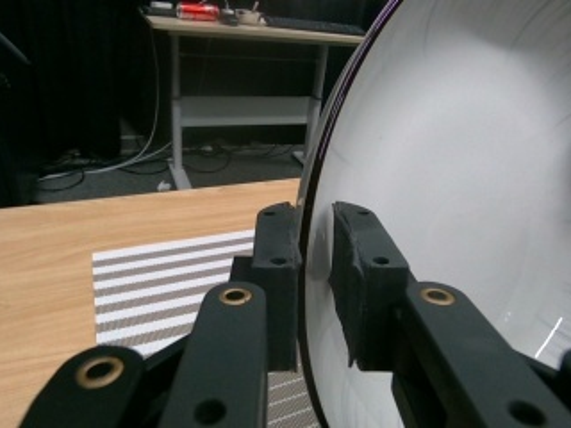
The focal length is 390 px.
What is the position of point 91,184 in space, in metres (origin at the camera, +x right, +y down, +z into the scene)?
(-0.893, -0.136, 1.752)

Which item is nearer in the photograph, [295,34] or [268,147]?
[295,34]

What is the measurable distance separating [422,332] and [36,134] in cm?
200.5

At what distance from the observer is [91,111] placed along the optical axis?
1.859 metres

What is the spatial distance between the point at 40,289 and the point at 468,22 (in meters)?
0.397

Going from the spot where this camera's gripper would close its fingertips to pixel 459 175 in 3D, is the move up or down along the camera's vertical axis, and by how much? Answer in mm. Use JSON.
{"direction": "up", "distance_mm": 21}

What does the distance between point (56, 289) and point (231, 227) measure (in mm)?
203

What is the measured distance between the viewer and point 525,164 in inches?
6.23

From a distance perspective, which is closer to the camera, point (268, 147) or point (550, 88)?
point (550, 88)

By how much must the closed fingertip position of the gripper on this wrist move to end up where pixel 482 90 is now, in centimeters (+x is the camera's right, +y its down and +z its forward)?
(5.9, -4.9, 1.9)

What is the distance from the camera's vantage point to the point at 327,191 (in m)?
0.102

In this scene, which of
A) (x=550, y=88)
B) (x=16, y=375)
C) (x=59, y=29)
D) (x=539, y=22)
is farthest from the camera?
(x=59, y=29)

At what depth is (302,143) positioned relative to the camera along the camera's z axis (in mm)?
2432

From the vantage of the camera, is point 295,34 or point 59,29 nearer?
point 295,34

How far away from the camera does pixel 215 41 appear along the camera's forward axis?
69.98 inches

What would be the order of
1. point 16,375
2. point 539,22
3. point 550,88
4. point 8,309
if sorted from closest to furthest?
1. point 539,22
2. point 550,88
3. point 16,375
4. point 8,309

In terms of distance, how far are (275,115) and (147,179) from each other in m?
0.731

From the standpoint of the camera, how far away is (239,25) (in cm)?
146.2

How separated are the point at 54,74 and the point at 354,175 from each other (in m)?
2.061

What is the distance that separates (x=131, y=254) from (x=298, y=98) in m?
1.766

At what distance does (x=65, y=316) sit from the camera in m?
0.334

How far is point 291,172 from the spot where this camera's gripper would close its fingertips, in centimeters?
202.1

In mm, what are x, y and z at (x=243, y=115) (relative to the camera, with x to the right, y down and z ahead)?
(-214, -502, 1956)

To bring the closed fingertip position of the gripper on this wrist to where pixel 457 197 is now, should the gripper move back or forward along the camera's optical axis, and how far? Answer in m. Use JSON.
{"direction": "forward", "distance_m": 0.033}

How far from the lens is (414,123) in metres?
0.121

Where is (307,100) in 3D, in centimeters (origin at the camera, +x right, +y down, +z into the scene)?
(11.7, -60.3, 206.4)

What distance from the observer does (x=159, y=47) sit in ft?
5.891
